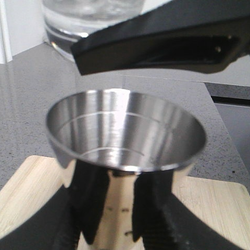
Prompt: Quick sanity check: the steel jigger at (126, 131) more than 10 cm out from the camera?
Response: Yes

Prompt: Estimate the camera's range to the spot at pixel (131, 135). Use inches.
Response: 5.3 in

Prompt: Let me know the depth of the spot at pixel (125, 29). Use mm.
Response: 102 mm

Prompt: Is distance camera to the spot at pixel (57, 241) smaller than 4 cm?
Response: No

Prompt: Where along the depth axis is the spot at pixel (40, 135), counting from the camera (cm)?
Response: 41.3 cm

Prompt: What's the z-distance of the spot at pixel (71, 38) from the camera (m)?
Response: 0.122 m

